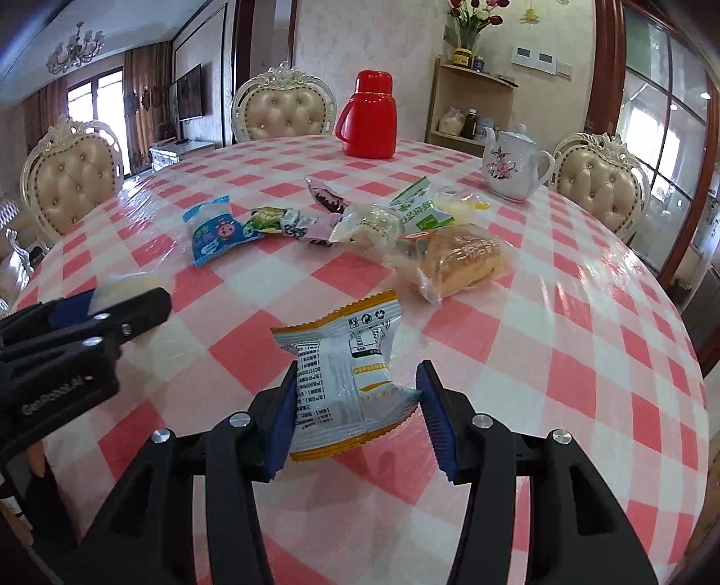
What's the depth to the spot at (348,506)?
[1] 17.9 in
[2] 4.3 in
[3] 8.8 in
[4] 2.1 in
2
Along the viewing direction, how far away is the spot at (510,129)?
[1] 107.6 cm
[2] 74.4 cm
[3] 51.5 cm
1
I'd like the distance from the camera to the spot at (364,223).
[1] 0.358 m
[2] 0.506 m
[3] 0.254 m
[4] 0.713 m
3
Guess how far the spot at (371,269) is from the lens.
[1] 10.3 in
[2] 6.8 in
1
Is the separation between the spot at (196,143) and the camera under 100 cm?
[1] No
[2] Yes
1
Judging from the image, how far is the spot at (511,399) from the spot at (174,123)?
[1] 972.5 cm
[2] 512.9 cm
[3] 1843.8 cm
2
